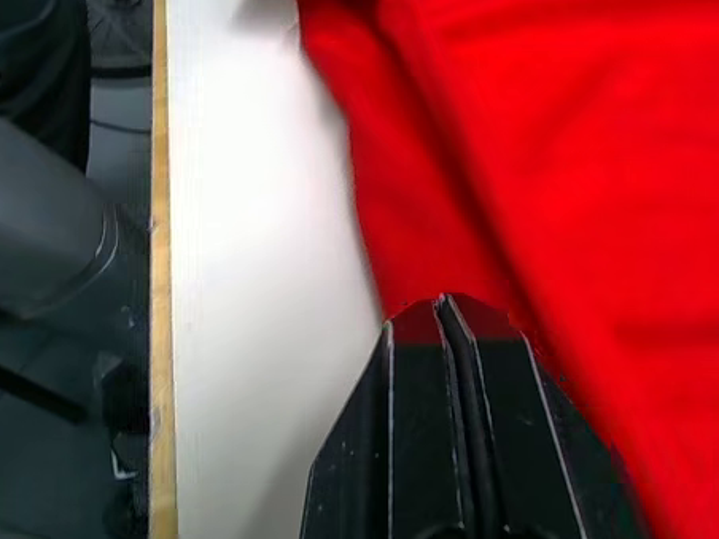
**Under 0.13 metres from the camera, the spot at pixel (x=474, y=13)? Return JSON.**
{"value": false}

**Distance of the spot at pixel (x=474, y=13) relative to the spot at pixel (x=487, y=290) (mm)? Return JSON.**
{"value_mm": 105}

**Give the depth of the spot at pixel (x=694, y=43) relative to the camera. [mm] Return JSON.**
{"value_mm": 195}

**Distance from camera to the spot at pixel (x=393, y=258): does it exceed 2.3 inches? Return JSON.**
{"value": true}

